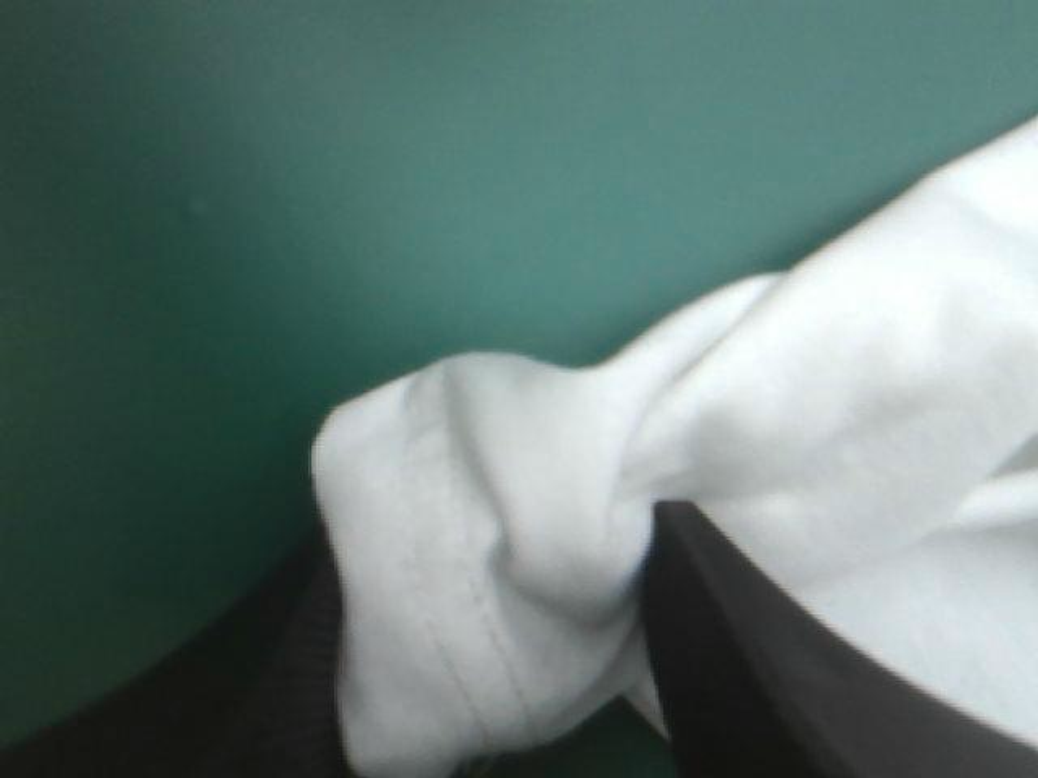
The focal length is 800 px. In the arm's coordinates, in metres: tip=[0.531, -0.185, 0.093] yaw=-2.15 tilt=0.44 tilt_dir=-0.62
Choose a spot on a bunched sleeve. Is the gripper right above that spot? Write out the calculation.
Bunched sleeve: pixel (505, 550)
Where the gripper would land: (522, 559)
Offset right in the image ≈ -0.003 m
Offset up in the image ≈ 0.004 m
Image right, in the arm's axes = (cos(yaw), sin(yaw)) = (cos(-2.15), sin(-2.15)) = (-0.547, -0.837)
Image up, in the arm's axes = (-sin(yaw), cos(yaw)) = (0.837, -0.547)
Move = offset right × image right + offset up × image up = -0.003 × (-0.547, -0.837) + 0.004 × (0.837, -0.547) = (0.005, 0.000) m
Goal = tip + move = (0.531, -0.185) + (0.005, 0.000) = (0.536, -0.185) m
Distance to move = √(0.005² + 0.000²) = 0.005 m
Lined up (within 0.02 m)? 0.005 < 0.02, so yes
